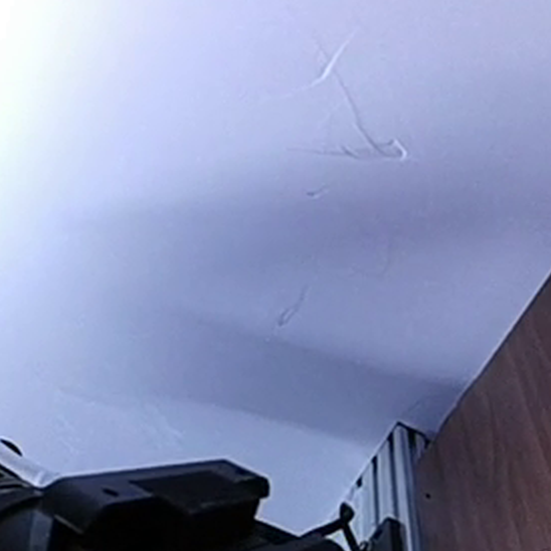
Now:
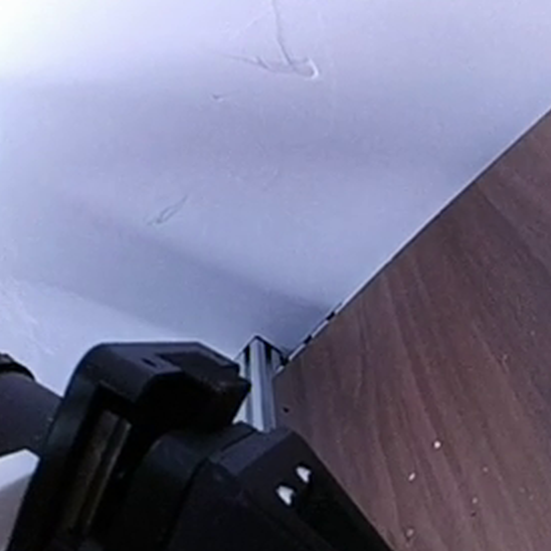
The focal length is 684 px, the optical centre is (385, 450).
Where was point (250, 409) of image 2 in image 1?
[396, 498]
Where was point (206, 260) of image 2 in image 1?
[334, 355]
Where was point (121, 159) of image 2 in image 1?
[232, 269]
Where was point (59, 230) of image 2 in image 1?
[185, 344]
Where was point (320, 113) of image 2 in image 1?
[417, 192]
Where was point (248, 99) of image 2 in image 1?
[343, 191]
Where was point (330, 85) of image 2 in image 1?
[421, 162]
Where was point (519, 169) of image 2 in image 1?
out of view
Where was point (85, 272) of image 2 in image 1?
[218, 381]
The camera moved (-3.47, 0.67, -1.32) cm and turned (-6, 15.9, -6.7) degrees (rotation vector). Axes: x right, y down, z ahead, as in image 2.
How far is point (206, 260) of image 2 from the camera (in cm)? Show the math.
In image 1: (334, 355)
Lens distortion: too large to triangulate
Depth ≈ 55.6 cm
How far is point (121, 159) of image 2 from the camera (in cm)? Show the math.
In image 1: (232, 269)
Lens distortion: too large to triangulate
Depth ≈ 48.0 cm
